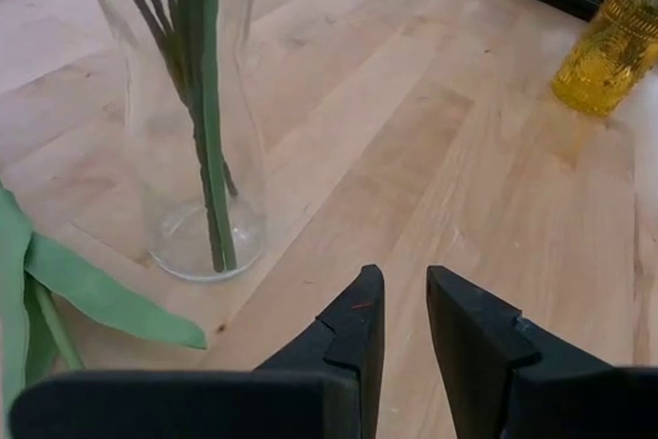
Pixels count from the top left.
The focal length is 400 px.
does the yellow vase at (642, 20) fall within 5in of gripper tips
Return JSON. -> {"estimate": false}
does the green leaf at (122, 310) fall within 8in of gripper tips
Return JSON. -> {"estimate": true}
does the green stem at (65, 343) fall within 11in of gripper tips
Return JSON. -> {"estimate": true}
